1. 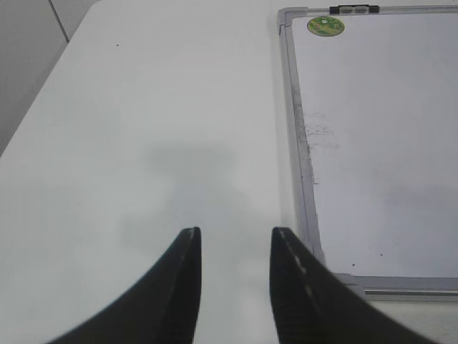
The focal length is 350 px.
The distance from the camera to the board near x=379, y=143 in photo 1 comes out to 15.5 inches.
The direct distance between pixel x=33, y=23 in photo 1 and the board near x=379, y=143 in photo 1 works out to 19.1 inches.
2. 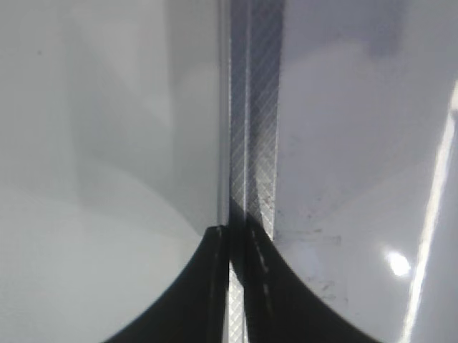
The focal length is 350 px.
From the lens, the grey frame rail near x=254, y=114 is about 4.8 inches away.
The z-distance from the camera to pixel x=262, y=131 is 4.9 inches.
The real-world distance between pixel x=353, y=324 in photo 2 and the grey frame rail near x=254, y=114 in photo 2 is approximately 4.1 inches.
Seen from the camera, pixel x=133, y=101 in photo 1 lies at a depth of 18.1 inches.
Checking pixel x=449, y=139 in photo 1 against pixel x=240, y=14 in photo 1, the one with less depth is pixel x=449, y=139 in photo 1.
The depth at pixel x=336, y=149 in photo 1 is 15.4 inches.
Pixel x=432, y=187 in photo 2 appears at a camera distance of 5.6 inches.
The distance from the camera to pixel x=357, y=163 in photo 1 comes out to 14.9 inches.
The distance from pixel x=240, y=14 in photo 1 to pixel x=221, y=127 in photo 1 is 10.1 inches.
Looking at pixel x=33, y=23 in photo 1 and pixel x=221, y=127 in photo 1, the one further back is pixel x=33, y=23 in photo 1.
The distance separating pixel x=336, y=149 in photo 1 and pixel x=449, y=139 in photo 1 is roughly 4.9 inches.
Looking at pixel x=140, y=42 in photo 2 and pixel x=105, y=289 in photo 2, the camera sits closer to pixel x=140, y=42 in photo 2.
